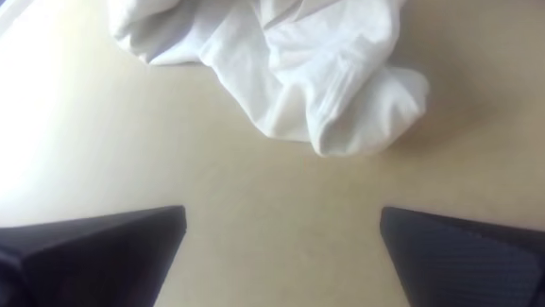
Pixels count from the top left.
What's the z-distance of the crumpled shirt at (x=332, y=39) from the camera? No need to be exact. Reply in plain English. Looking through the camera, the crumpled shirt at (x=332, y=39) is about 7 inches away.
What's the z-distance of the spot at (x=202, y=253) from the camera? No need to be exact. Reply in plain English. Looking through the camera, the spot at (x=202, y=253) is about 8 inches away.
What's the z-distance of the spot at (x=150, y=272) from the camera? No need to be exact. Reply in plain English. Looking through the camera, the spot at (x=150, y=272) is about 3 inches away.
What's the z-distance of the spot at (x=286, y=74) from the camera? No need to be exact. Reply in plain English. Looking through the camera, the spot at (x=286, y=74) is about 7 inches away.
